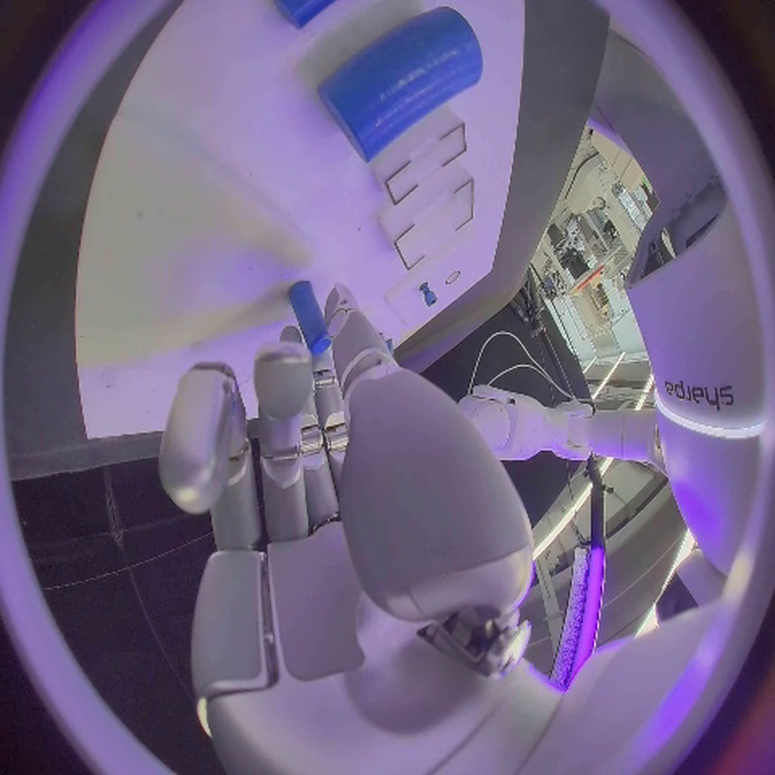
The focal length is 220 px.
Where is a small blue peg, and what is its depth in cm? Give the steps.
Pixel: (307, 315)
Edge pixels: (296, 283), (323, 351)
Span in the image = √((323 - 296)² + (351 - 283)²) = 73 px
True span ≈ 4.2 cm
Depth = focal length × true span / span in the image = 220 × 4.2 / 73 = 12.7 cm
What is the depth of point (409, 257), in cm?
15.5
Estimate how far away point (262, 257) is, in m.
0.108
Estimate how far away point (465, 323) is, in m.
0.537
